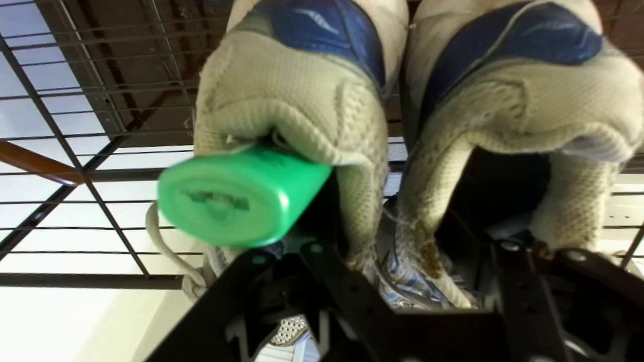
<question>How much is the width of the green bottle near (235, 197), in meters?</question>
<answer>0.028 meters.</answer>
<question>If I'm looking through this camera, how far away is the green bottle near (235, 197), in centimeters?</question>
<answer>10.1 centimeters.</answer>
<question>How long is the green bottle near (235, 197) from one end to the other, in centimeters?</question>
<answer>4.8 centimeters.</answer>
